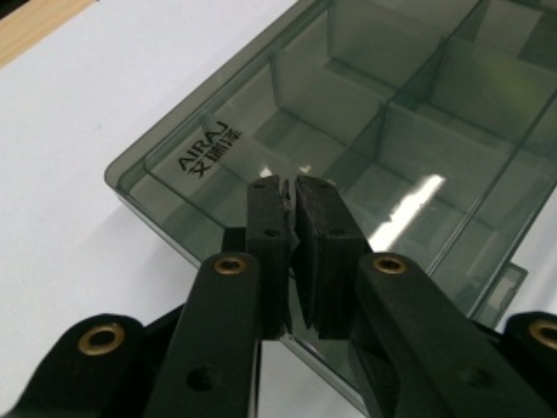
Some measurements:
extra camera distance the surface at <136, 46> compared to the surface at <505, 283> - 9.7 cm
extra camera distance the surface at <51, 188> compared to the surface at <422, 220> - 3.1 cm
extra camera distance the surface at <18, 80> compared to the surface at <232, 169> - 5.6 cm
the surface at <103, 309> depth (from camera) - 17.0 cm
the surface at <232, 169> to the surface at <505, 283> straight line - 13.4 cm
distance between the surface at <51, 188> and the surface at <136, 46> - 11.8 cm
